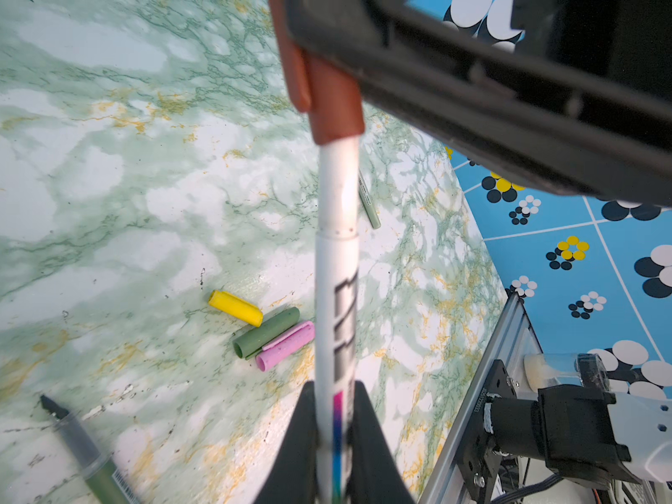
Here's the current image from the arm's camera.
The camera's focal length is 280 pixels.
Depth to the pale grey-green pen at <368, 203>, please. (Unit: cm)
36
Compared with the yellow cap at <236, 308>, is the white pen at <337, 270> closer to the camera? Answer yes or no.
yes
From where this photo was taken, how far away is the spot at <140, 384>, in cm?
17
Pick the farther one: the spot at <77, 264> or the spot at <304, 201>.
spot at <304, 201>
